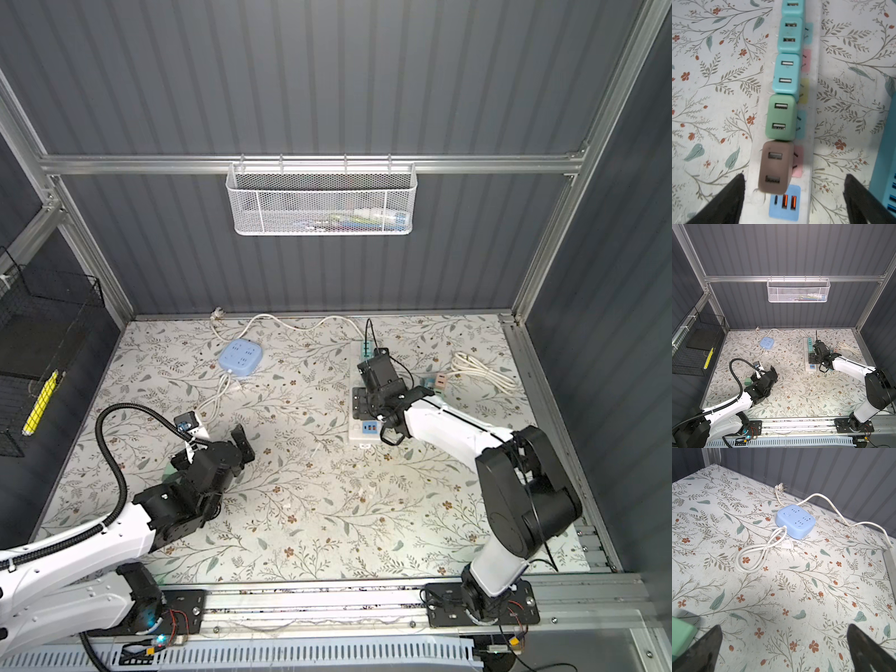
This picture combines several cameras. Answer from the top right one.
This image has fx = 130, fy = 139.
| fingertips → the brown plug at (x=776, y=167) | 0.8 inches |
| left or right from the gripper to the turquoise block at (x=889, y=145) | right |
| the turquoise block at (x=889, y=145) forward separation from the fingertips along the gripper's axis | 2.3 inches |
